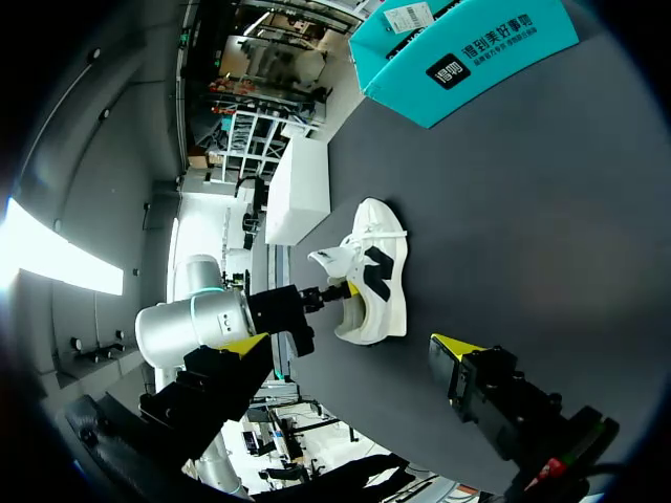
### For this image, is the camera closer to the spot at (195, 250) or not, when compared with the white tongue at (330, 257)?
nope

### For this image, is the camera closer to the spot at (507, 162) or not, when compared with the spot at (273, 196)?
yep

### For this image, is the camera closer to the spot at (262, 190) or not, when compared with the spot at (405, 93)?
nope

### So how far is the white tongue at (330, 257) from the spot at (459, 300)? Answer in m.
about 0.221 meters

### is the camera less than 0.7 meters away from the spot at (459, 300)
yep

